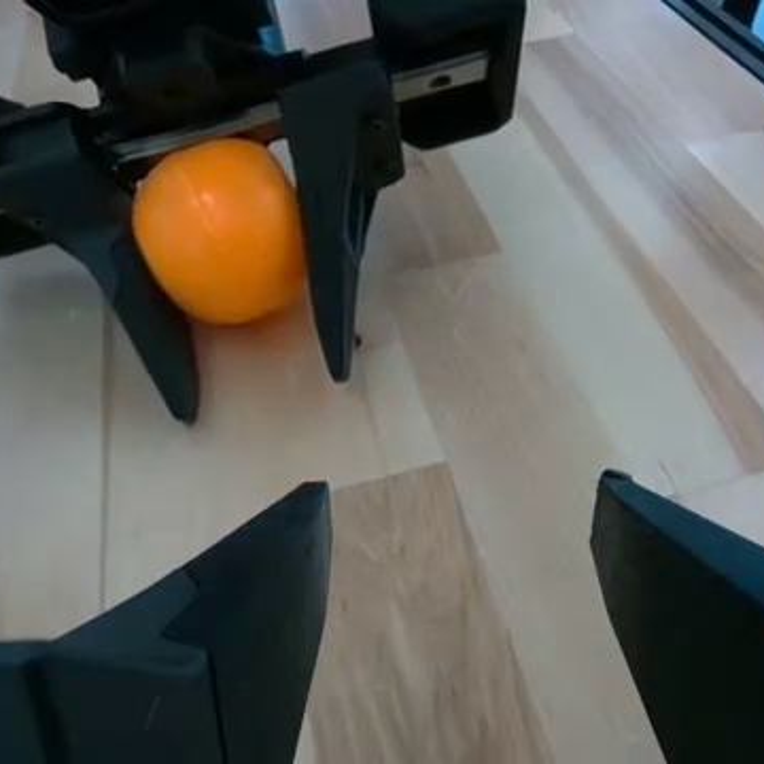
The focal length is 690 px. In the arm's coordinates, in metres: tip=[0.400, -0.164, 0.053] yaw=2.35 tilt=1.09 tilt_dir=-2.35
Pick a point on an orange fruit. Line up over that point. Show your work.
Orange fruit: at (213, 213)
Spot straight below the gripper: (448, 659)
Gap right in the picture ≈ -0.057 m
Gap up in the picture ≈ 0.094 m
Picture right, in the arm's axes = (cos(yaw), sin(yaw)) = (cos(2.35), sin(2.35)) = (-0.703, 0.711)
Picture up, in the arm's axes = (-sin(yaw), cos(yaw)) = (-0.711, -0.703)
Move = gap right × picture right + gap up × picture up = -0.057 × (-0.703, 0.711) + 0.094 × (-0.711, -0.703) = (-0.027, -0.107) m
New position = tip + move = (0.400, -0.164) + (-0.027, -0.107) = (0.373, -0.271) m
Distance to move = √((-0.027)² + (-0.107)²) = 0.110 m
Already lined up (within 0.02 m)? 0.110 ≥ 0.02, so no
